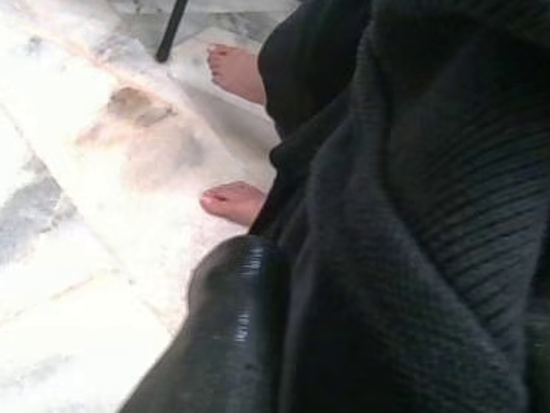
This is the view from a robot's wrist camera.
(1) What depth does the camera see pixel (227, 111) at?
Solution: 1125 millimeters.
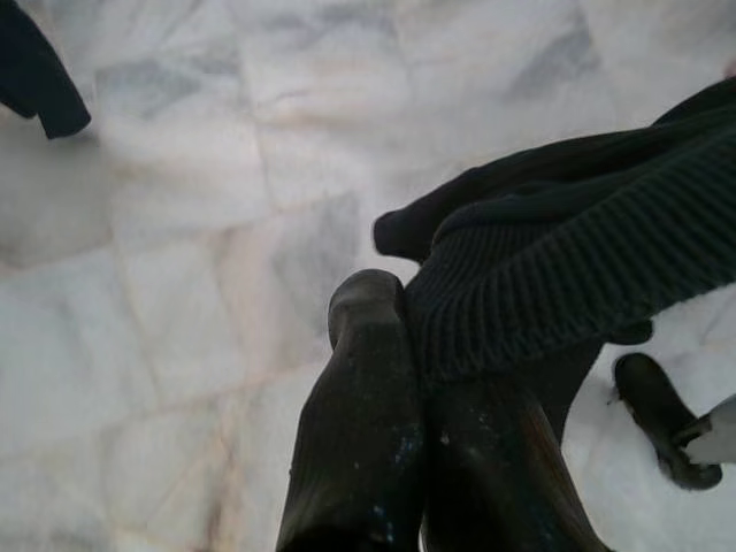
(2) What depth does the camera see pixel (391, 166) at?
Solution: 716 millimeters.
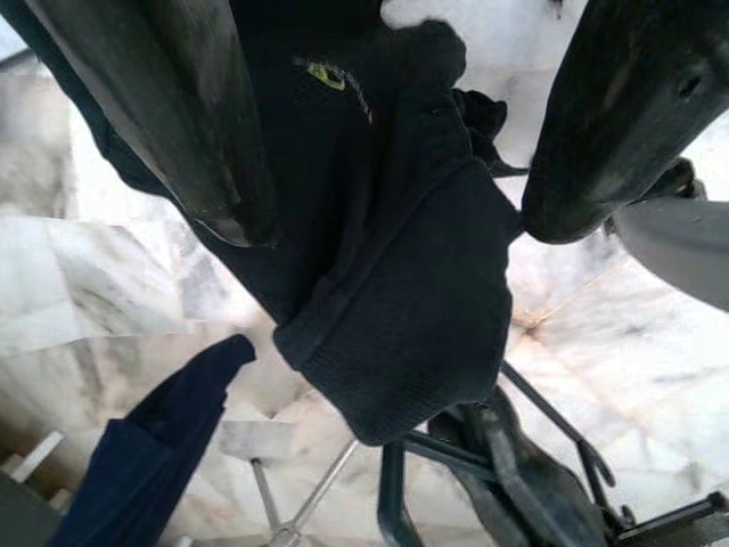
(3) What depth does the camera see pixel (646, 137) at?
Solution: 65 millimeters.
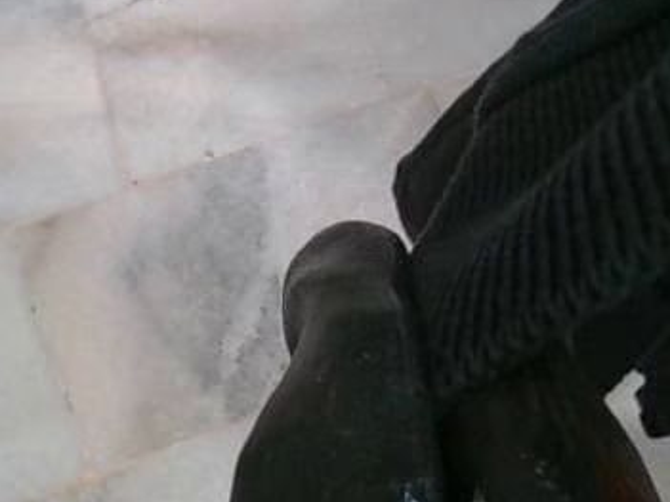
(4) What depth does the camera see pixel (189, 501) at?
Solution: 645 millimeters.
